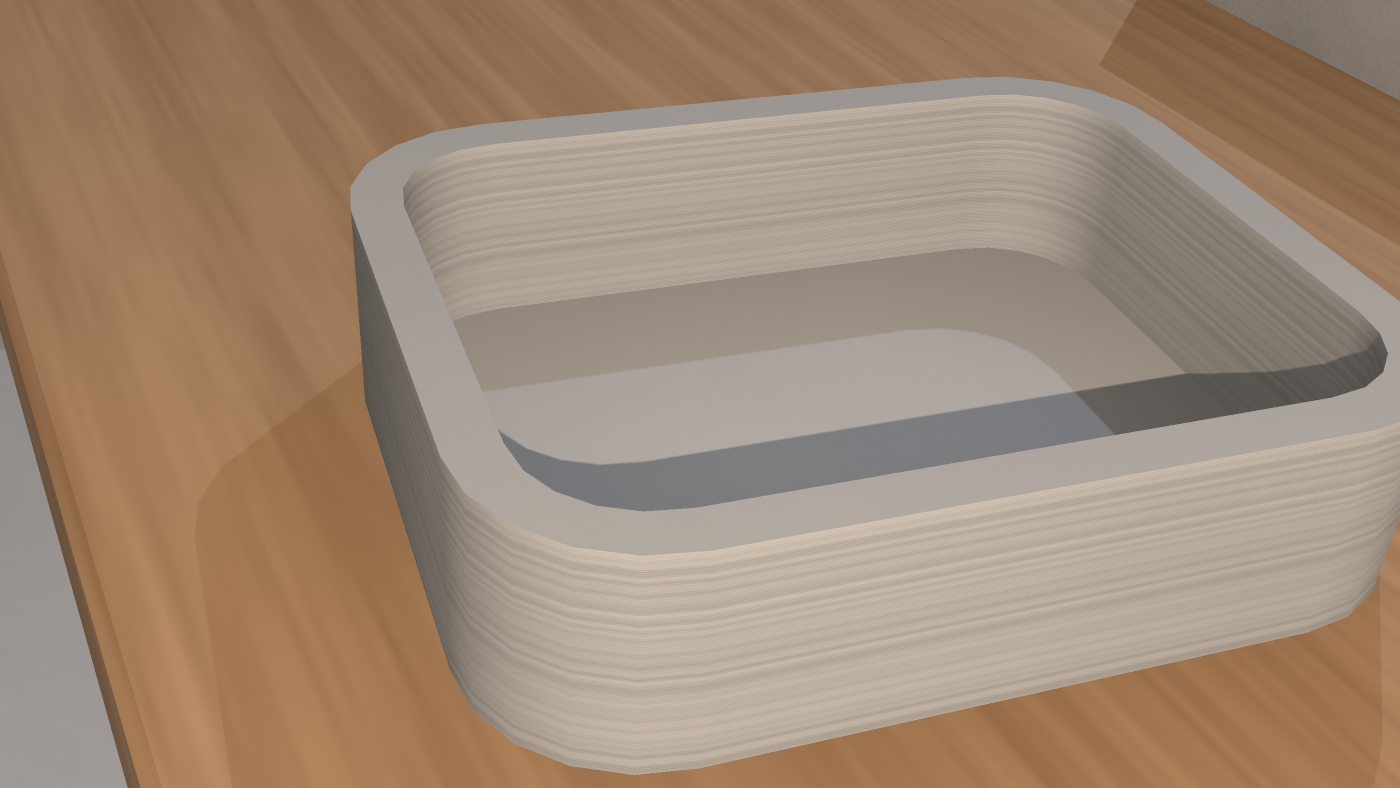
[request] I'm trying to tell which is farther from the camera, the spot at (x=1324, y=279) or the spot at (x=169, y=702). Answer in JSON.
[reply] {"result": "spot at (x=1324, y=279)"}
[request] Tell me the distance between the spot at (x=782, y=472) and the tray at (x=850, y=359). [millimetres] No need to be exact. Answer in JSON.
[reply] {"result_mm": 32}
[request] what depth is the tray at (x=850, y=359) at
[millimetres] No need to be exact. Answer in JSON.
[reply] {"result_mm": 250}
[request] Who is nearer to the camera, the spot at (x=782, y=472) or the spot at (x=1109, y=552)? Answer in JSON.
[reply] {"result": "spot at (x=1109, y=552)"}
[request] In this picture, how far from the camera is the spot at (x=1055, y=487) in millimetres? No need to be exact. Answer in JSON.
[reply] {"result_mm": 178}
